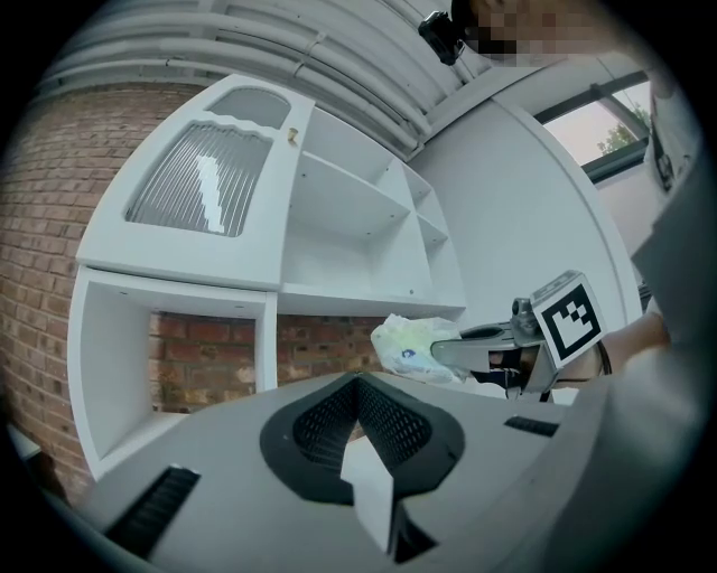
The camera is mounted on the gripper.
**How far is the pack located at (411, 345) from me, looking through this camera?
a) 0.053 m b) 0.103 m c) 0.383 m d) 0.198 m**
d) 0.198 m

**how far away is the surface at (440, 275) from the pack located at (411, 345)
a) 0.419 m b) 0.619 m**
b) 0.619 m

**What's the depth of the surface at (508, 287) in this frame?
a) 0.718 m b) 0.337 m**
a) 0.718 m

